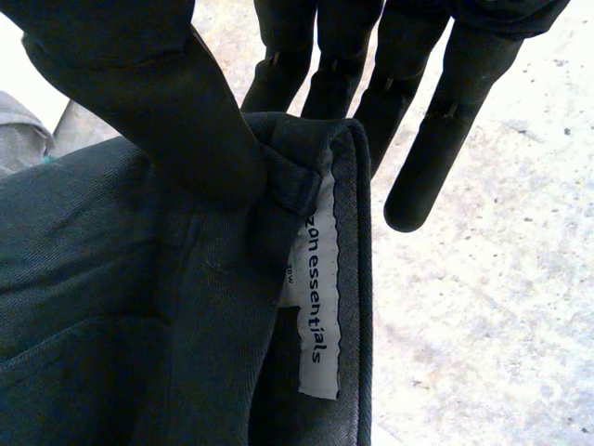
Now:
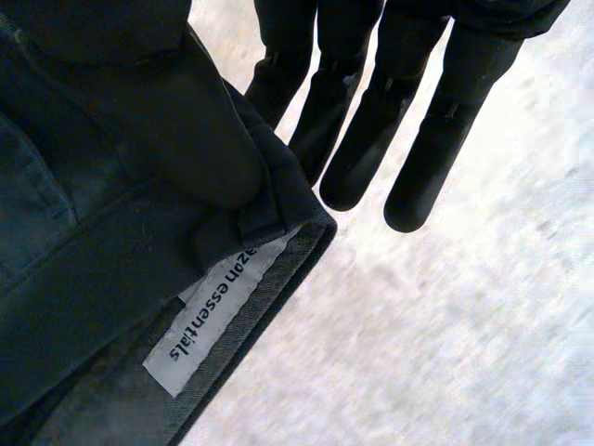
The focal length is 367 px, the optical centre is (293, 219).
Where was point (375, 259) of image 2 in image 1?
[501, 114]
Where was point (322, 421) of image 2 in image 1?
[464, 300]
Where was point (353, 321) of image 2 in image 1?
[484, 190]
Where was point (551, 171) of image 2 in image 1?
out of view
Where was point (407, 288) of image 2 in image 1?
[548, 139]
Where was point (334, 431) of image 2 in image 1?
[480, 308]
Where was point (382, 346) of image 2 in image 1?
[525, 210]
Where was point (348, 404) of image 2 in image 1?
[492, 279]
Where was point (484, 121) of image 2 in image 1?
out of view
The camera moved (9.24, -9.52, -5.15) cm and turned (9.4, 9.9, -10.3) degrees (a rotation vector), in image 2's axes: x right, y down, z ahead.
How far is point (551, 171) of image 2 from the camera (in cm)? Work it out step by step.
Same point in image 1: out of view, so can't triangulate
Depth: about 73.0 cm
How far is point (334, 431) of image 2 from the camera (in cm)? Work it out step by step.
Same point in image 1: (480, 308)
Lens distortion: small
Corrected for the turn = (480, 308) rotated by (-9.4, -9.9, 10.3) degrees = (391, 393)
Parallax in x = 391 - 334 = 57 px
Pixels from centre = 391 - 293 = 98 px
Depth = (focal length * move right - pixels from centre * move ahead) / parallax = (367 * 9.24 - 98 * (-5.15)) / 57 = (3391.08 - (-504.7)) / 57 = 3895.78 / 57 = 68.3 cm
